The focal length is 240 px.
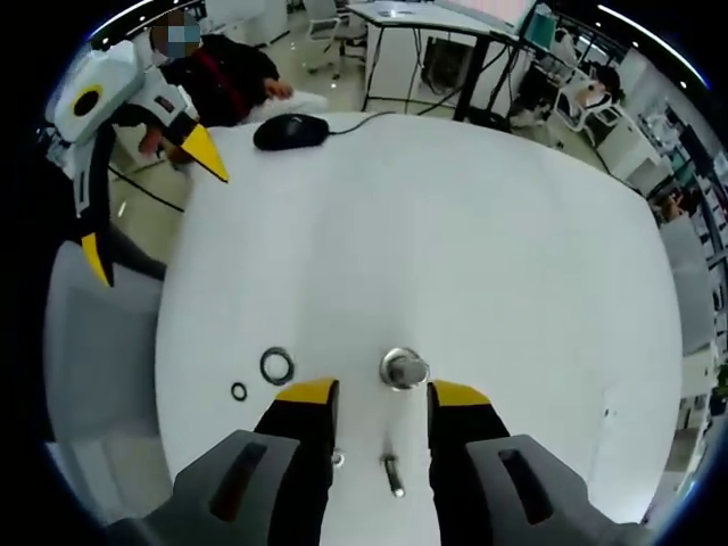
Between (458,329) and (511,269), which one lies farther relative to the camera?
(511,269)

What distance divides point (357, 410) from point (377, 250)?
150 mm

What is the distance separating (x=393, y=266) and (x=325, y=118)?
0.256 metres

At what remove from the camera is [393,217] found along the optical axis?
24.9 cm

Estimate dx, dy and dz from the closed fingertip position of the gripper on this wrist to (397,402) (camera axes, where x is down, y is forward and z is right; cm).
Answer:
(4.6, 6.5, 1.8)

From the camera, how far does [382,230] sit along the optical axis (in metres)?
0.244

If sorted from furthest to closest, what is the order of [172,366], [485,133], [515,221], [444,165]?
[485,133] → [444,165] → [515,221] → [172,366]

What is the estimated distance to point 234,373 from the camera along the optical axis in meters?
0.189

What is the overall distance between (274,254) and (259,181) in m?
0.109

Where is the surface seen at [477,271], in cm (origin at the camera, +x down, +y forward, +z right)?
(-0.7, 23.5, 10.9)

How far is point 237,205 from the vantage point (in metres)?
0.248

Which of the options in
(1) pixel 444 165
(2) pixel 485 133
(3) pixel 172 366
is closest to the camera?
(3) pixel 172 366

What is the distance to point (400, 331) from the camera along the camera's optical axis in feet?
0.694

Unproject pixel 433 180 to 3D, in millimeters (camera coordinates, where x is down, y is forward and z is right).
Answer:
(-119, 271, 75)

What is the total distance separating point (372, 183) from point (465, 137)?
18.4 centimetres

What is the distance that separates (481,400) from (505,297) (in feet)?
0.581

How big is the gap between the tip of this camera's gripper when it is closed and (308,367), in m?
0.094

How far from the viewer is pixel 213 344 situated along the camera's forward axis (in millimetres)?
196

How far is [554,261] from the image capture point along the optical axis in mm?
246

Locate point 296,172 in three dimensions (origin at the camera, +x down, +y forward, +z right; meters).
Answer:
(-0.130, 0.266, -0.093)

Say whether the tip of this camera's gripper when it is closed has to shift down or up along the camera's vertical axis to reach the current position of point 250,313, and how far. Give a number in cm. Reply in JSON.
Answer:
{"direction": "up", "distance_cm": 2.8}

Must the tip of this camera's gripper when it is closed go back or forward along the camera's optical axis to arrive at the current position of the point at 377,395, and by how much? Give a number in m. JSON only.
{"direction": "forward", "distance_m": 0.066}

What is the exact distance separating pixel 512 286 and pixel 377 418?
192 millimetres

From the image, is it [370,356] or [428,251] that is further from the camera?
[428,251]

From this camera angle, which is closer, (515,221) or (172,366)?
(172,366)

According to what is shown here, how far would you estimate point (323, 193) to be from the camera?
25.6 cm

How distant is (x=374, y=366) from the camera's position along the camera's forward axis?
20.0 centimetres
